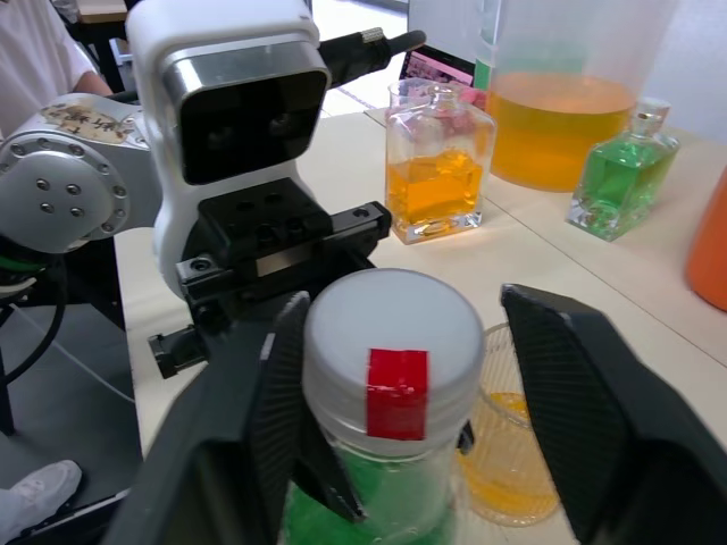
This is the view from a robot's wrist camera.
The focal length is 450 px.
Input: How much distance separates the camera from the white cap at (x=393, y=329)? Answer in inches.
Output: Roughly 3.5 inches.
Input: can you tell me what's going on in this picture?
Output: a white robot arm and a dark gripper are around a white-lidded container of green liquid, with glass bottles and a big clear container of colored liquids on the table behind.
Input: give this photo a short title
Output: robot arms at a liquid-handling table
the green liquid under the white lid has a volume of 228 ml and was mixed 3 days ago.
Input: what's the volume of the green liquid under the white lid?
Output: its volume is 228 ml.
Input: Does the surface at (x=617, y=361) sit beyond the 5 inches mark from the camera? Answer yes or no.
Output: No.
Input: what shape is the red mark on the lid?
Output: roughly rectangular
